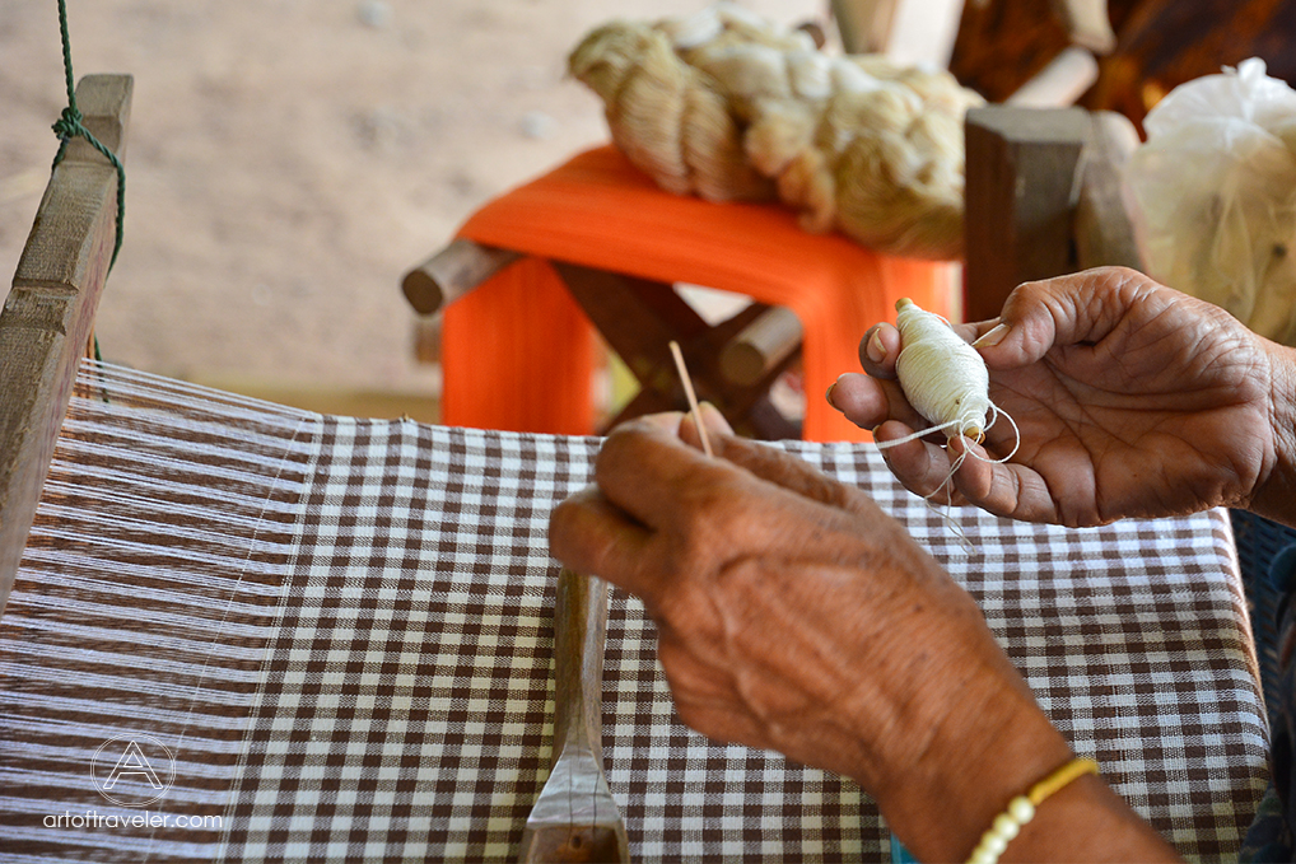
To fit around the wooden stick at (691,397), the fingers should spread 4 mm.
